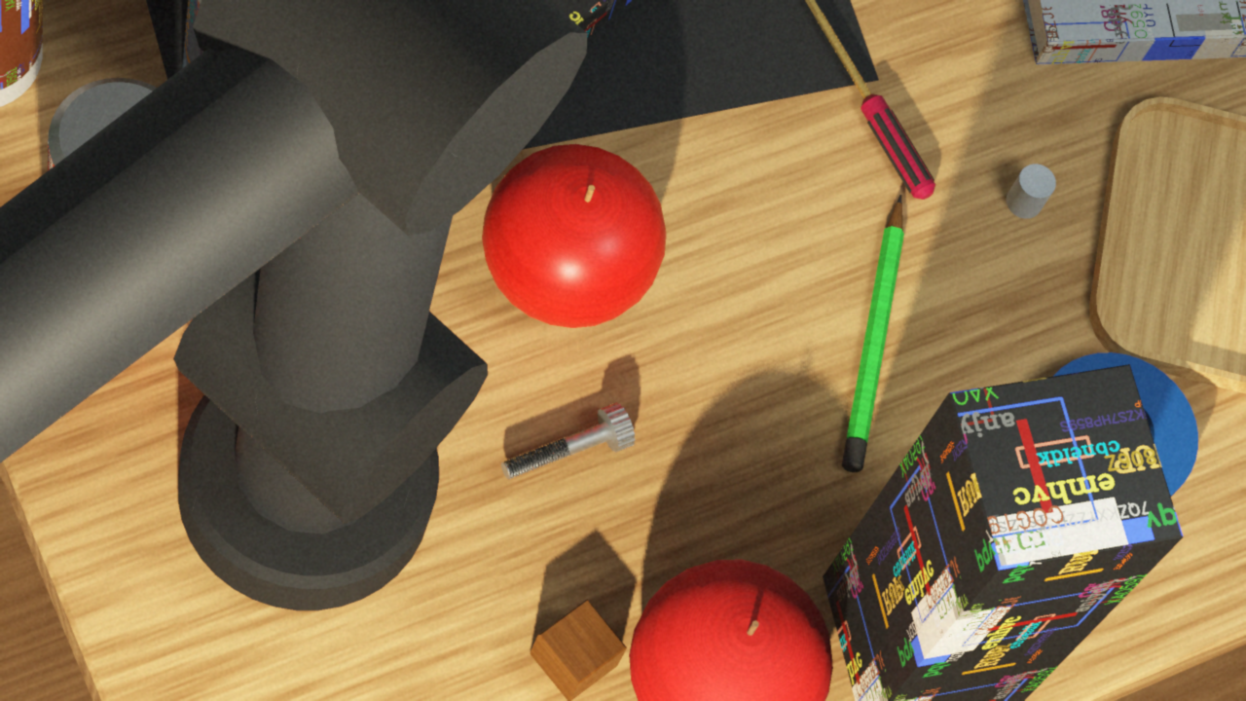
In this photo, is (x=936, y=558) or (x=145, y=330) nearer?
(x=145, y=330)

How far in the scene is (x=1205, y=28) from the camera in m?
1.412

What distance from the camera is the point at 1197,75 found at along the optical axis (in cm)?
142.6

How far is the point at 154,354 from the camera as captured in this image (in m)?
1.288

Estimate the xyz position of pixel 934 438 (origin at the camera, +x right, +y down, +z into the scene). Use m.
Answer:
(0.113, 0.032, 1.139)

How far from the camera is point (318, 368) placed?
1081 mm

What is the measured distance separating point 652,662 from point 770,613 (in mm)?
49

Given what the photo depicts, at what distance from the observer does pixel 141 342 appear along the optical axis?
36.24 inches

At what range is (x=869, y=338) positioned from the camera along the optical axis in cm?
133.7

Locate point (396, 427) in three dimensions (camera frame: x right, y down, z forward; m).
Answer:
(-0.080, 0.027, 1.112)

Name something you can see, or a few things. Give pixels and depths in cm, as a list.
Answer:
- bolt (605, 431): 129.4 cm
- pencil (874, 343): 133.6 cm

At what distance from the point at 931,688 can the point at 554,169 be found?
0.257 m

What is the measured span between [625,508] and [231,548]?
170 millimetres

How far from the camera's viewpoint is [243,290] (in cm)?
112.3

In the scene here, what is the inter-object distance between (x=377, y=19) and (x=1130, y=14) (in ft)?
1.988

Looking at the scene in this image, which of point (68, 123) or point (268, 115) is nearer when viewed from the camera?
point (268, 115)

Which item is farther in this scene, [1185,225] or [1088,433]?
[1185,225]

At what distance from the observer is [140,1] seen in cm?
135.1
